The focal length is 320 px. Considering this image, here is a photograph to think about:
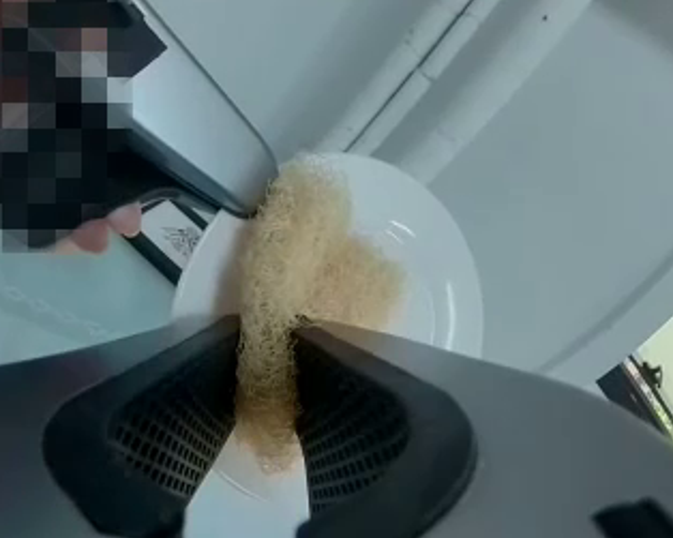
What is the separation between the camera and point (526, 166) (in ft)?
2.363

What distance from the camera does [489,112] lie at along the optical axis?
22.61 inches

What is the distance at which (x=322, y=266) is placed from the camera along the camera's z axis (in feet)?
0.421

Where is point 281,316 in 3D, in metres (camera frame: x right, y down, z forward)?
(-0.018, 0.016, 0.114)

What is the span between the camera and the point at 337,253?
13.2cm

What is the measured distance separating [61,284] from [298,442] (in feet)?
0.928

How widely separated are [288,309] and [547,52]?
70.0 cm

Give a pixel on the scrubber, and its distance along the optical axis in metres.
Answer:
(301,245), 0.119 metres

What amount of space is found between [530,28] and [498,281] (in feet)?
1.852

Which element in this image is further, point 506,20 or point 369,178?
point 506,20

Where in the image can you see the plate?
(423,269)

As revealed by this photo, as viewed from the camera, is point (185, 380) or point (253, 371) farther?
point (253, 371)

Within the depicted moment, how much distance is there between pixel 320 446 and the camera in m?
0.111

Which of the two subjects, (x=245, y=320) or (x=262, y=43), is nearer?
(x=245, y=320)

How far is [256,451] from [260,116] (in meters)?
0.971

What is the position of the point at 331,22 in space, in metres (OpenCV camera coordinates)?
(0.015, -0.676, 0.738)

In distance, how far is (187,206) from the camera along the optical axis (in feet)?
1.401

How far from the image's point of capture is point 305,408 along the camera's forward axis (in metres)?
0.117

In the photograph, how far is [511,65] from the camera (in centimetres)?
51.3
